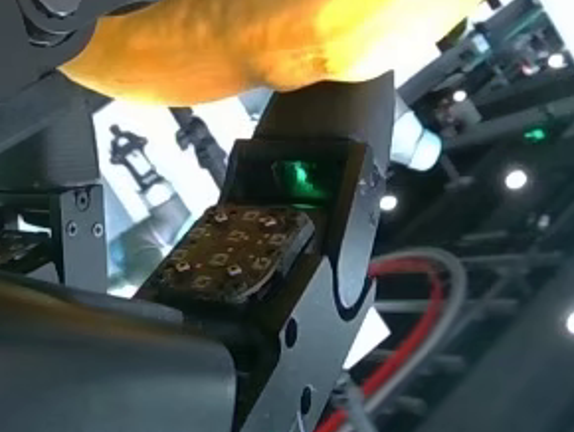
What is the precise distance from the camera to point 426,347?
15.440 ft

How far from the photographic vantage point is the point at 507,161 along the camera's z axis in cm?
601.8

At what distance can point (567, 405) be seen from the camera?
11.873ft

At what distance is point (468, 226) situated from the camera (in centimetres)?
598.5

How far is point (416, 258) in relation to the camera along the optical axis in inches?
224.76

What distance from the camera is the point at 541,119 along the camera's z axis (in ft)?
19.29

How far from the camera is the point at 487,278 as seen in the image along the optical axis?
5.08m

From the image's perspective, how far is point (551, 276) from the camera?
463.0 centimetres

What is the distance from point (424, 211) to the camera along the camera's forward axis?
600.0cm
